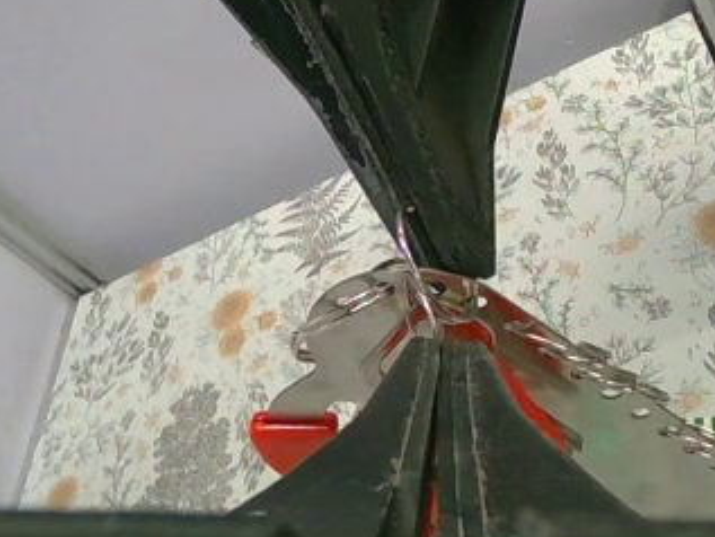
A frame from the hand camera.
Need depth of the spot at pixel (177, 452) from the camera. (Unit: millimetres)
761 mm, roughly.
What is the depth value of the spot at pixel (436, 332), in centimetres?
Around 15.7 cm.
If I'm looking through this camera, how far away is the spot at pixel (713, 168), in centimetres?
The camera is 61.1 cm from the spot at pixel (713, 168).
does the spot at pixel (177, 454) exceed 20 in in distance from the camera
Yes
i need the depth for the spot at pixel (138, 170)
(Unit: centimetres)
That's 94.6 cm.
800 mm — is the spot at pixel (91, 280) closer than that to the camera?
No
